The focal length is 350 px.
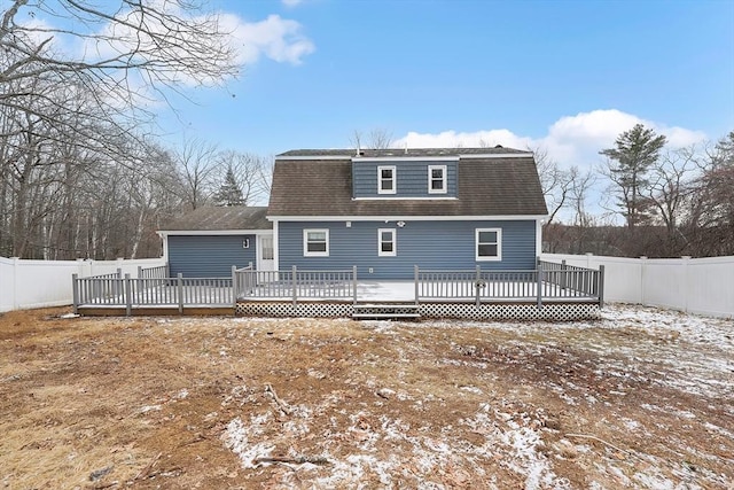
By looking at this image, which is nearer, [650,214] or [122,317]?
[122,317]

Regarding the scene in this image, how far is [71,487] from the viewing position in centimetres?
295

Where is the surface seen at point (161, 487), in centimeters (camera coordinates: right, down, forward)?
(-173, 203, 291)

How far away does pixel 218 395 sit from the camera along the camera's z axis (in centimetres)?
483

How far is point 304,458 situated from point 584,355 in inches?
229

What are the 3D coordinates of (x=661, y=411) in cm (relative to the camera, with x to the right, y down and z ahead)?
(370, 209, 436)

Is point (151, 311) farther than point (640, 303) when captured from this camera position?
No

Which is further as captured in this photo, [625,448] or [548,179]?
[548,179]

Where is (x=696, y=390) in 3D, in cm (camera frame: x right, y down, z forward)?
(477, 211, 502)

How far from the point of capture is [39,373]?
18.9 ft

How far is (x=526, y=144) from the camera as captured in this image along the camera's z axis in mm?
30875

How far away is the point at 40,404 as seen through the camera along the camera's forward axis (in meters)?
4.59

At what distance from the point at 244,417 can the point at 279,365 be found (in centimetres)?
189

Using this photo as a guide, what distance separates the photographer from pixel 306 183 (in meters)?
14.5

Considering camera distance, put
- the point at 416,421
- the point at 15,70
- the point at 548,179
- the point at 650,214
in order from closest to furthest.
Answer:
the point at 416,421 < the point at 15,70 < the point at 650,214 < the point at 548,179

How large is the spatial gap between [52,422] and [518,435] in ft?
17.6

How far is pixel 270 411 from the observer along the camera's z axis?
14.3ft

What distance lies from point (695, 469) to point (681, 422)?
1.07 metres

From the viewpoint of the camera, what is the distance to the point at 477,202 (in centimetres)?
1385

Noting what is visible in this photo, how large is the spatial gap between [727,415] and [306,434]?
5.13 metres

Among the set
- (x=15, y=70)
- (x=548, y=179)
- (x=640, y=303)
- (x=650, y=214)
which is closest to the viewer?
(x=15, y=70)

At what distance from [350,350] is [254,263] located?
9.56m

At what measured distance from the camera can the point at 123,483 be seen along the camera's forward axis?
298 centimetres
